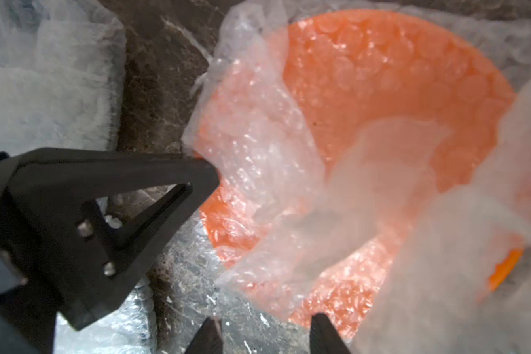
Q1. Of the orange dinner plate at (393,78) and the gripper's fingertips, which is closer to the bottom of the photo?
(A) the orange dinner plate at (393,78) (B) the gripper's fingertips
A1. (B)

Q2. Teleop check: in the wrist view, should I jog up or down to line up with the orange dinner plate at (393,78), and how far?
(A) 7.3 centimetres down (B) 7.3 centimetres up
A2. (B)

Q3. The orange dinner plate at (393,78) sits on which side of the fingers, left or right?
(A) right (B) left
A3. (A)

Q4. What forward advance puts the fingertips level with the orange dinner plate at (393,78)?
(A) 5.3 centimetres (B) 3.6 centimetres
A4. (A)

